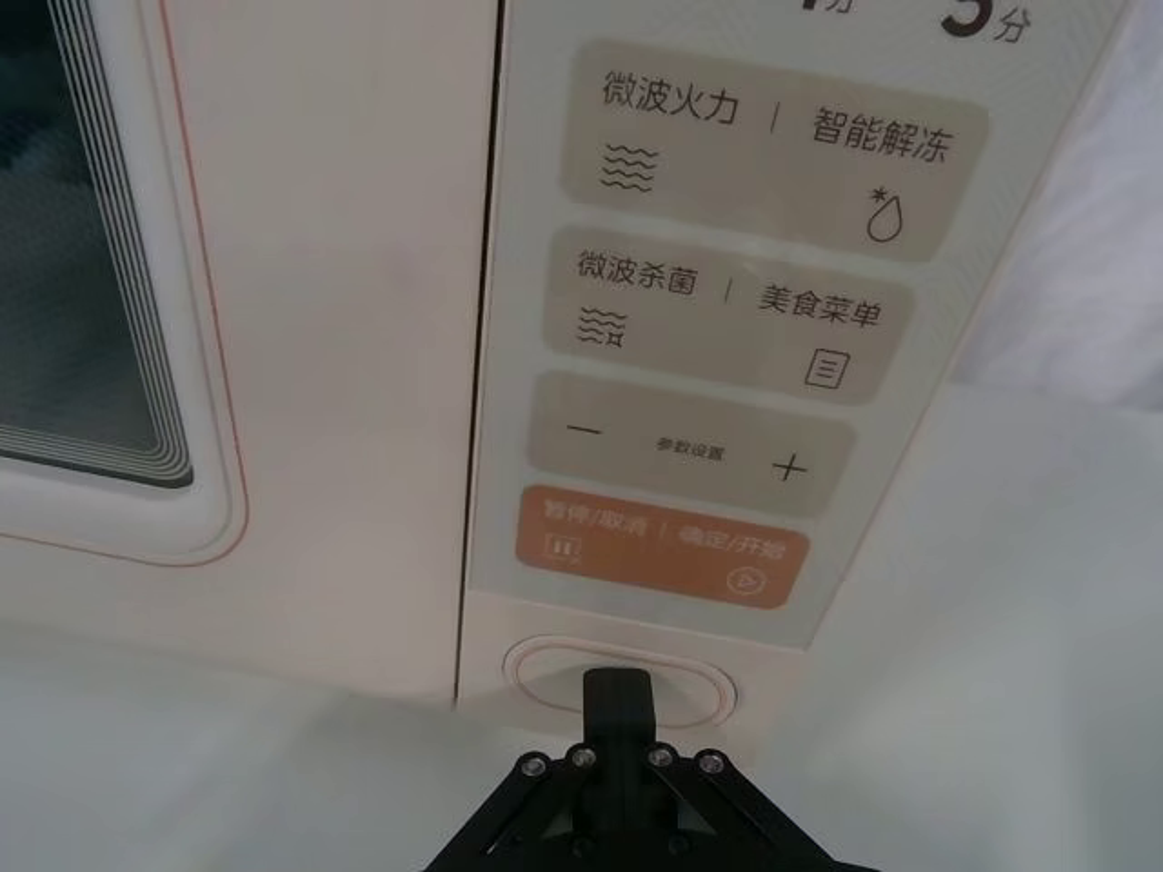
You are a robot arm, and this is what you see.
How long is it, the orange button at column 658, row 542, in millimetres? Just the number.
58
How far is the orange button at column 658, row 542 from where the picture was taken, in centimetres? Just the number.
14.6
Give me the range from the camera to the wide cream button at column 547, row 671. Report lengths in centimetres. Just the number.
17.5
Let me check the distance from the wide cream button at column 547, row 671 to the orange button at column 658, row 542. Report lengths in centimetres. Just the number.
5.1
